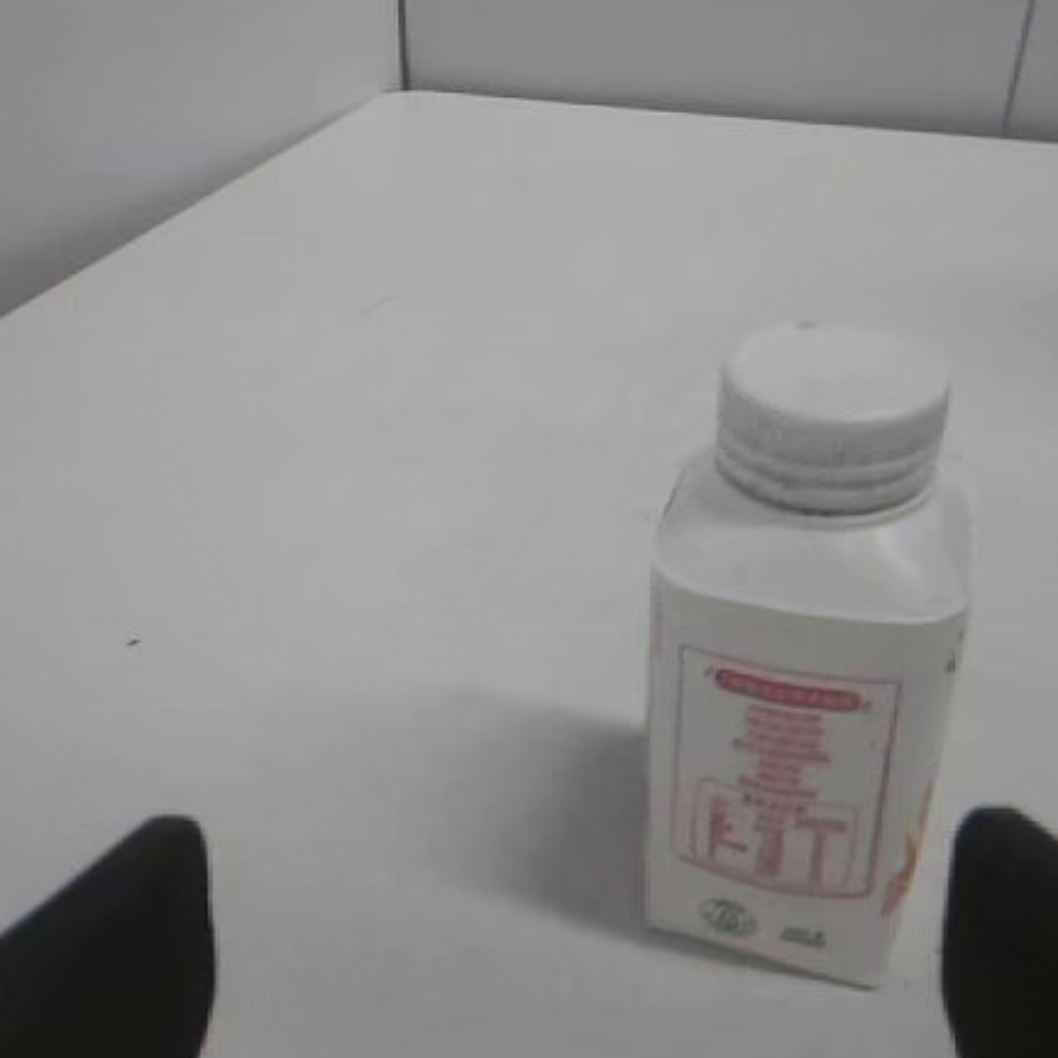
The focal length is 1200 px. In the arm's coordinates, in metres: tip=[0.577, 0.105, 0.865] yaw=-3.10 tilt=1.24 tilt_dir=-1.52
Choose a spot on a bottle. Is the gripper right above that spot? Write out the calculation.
Bottle: pixel (809, 585)
Going straight down, the gripper lands: below the picture
Offset right in the picture ≈ 0.036 m
Offset up in the picture ≈ 0.071 m
Picture right, in the arm's axes = (cos(yaw), sin(yaw)) = (cos(-3.10), sin(-3.10)) = (-0.999, -0.042)
Picture up, in the arm's axes = (-sin(yaw), cos(yaw)) = (0.042, -0.999)
Move = offset right × picture right + offset up × picture up = 0.036 × (-0.999, -0.042) + 0.071 × (0.042, -0.999) = (-0.033, -0.072) m
New position = tip + move = (0.577, 0.105) + (-0.033, -0.072) = (0.544, 0.033) m
Length of the move = √((-0.033)² + (-0.072)²) = 0.079 m
Lined up (within 0.02 m)? 0.079 ≥ 0.02, so no
